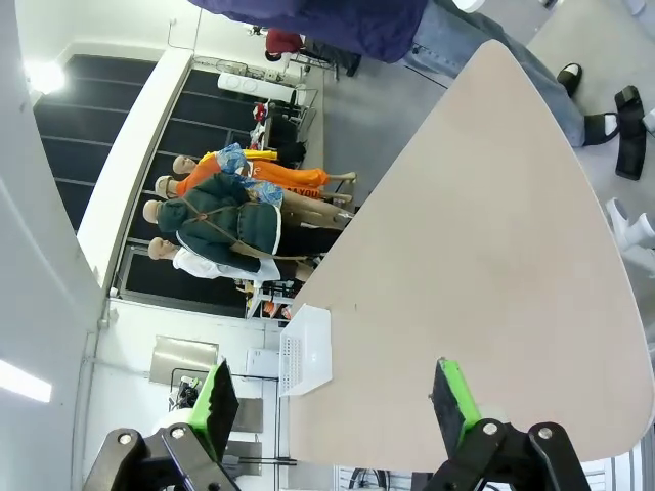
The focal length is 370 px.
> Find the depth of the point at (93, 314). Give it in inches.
Around 146.2 inches
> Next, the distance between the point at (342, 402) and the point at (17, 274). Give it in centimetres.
Around 243.9 centimetres
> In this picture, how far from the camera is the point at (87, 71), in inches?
Around 196.5 inches
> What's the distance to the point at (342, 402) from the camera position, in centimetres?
Around 83.2 centimetres
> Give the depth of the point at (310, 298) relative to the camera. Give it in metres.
Around 1.199 metres
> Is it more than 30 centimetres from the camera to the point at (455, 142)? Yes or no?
Yes
